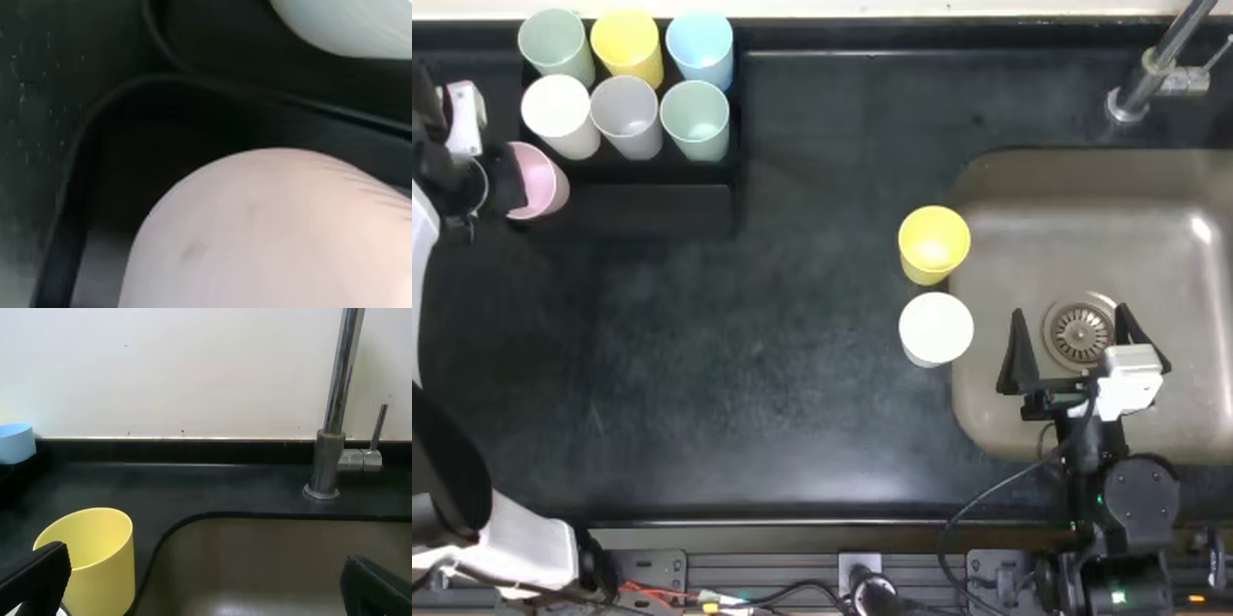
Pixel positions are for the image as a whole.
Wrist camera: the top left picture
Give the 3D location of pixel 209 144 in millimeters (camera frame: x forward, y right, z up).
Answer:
(191, 0, 3)

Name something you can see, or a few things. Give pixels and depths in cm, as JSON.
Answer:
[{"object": "tray", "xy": [96, 191], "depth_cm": 18.5}]

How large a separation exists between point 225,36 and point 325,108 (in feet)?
0.113

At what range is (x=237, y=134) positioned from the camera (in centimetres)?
19.1

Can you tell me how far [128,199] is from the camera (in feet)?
0.613

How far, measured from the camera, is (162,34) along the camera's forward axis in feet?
0.610

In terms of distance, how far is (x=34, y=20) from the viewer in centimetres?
18.5

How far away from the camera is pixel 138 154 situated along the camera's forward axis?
7.38 inches

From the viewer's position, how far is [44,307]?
0.171 metres

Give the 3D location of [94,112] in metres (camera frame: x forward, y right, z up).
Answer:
(0.179, -0.031, 0.012)

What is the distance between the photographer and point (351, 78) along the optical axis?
0.651 feet

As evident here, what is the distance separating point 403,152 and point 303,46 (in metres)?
0.040

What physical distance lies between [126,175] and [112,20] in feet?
0.149

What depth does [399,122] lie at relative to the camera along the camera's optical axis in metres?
0.196

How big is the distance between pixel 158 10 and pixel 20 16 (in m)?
0.040
